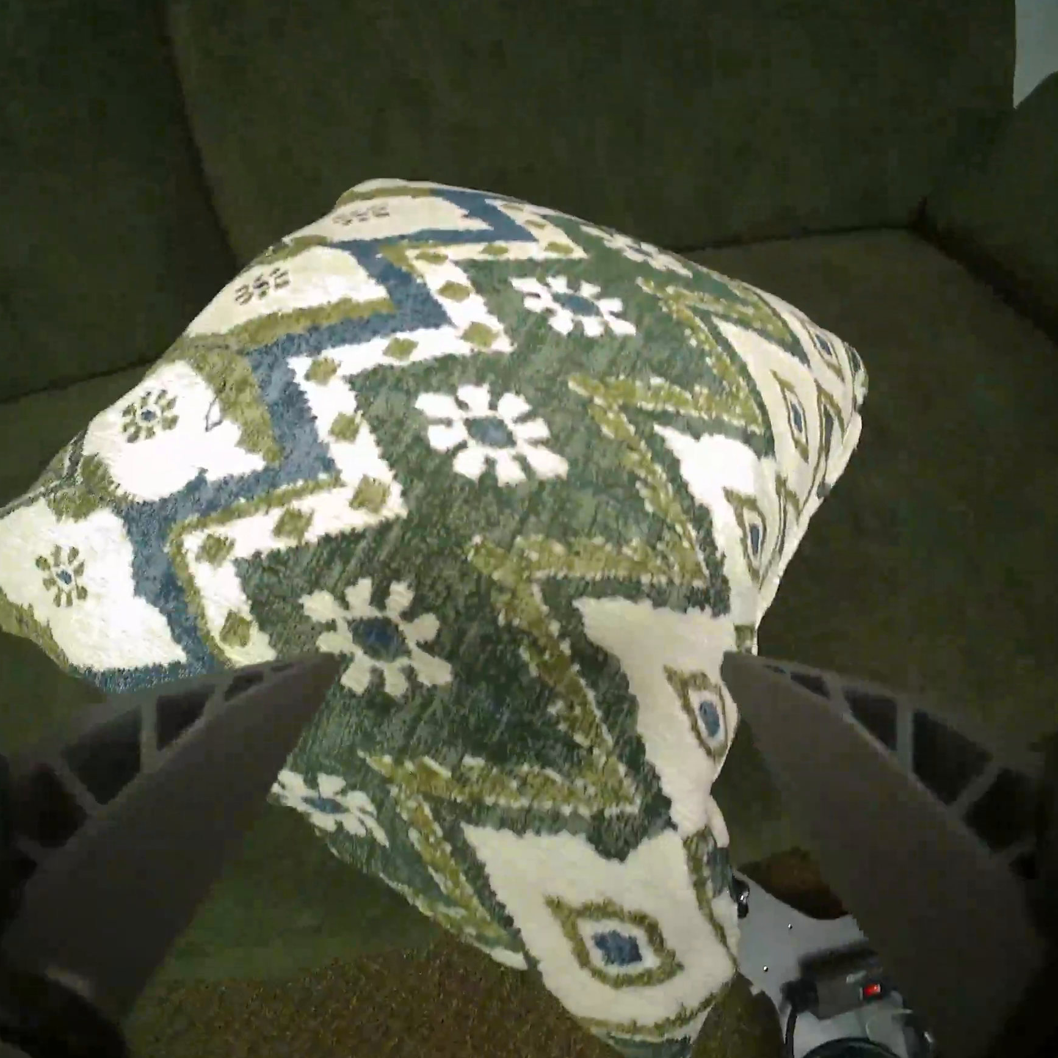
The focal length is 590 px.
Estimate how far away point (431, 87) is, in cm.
50.9
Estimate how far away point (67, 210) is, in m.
0.482
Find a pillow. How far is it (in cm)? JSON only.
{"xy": [464, 527], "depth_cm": 20.8}
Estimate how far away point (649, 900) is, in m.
0.184
